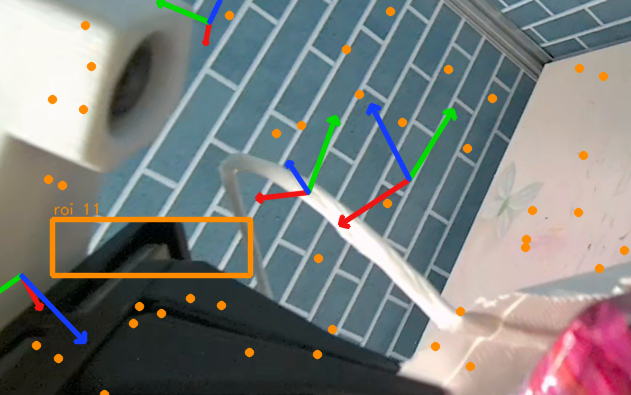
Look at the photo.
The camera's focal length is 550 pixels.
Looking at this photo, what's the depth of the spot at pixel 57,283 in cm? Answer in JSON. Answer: {"result_cm": 16.8}
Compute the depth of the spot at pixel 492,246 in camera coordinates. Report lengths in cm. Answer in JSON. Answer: {"result_cm": 67.0}
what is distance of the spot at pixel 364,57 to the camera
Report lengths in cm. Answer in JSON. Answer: {"result_cm": 75.7}
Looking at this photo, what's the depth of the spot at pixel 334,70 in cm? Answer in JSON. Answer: {"result_cm": 74.8}
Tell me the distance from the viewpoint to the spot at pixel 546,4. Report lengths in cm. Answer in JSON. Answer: {"result_cm": 68.5}
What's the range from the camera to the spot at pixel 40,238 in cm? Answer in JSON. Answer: {"result_cm": 15.0}
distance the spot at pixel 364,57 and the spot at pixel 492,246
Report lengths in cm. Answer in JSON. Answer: {"result_cm": 29.5}
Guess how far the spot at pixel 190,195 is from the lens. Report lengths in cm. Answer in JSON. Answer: {"result_cm": 71.7}
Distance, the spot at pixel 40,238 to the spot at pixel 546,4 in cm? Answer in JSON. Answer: {"result_cm": 69.6}
